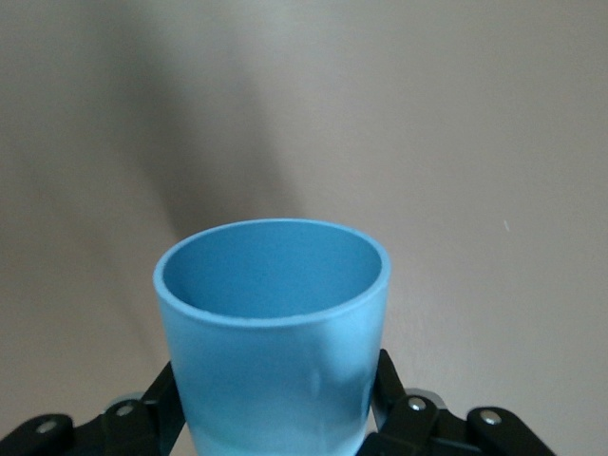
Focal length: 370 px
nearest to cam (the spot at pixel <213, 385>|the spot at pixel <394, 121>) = The spot at pixel <213, 385>.
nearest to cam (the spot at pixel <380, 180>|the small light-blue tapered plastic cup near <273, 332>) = The small light-blue tapered plastic cup near <273, 332>.
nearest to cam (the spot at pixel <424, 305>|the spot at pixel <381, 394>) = The spot at pixel <381, 394>.
